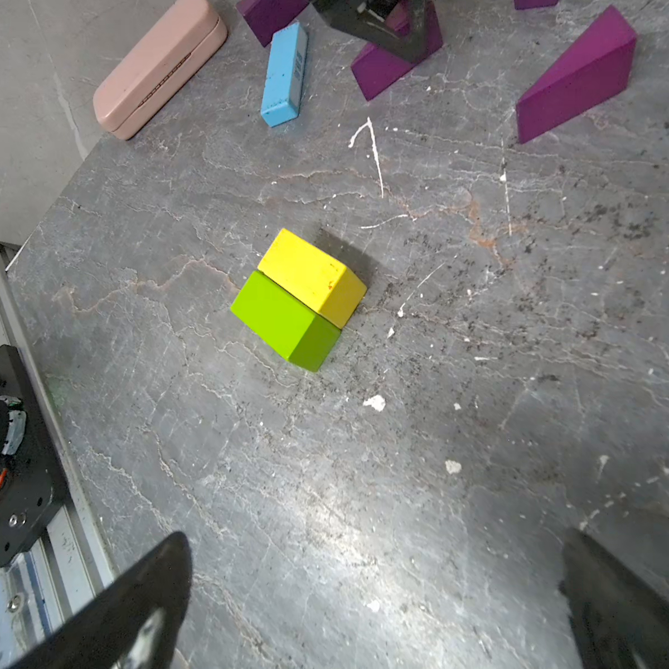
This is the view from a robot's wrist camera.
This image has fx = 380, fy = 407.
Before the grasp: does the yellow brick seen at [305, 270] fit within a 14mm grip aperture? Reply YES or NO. NO
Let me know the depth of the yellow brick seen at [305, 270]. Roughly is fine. 22cm
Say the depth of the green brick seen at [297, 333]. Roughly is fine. 21cm
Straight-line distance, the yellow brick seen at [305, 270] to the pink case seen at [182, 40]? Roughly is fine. 32cm
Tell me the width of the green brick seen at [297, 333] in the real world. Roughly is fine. 3cm
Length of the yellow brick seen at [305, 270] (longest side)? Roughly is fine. 6cm
